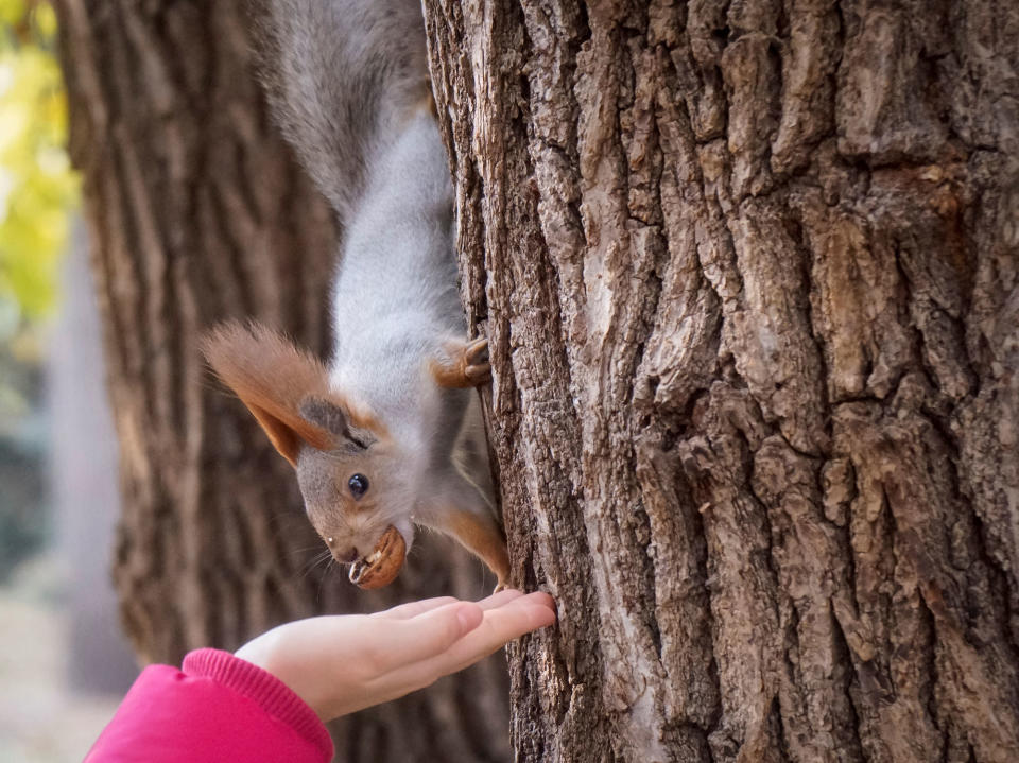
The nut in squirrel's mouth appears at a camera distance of 60.8 centimeters.
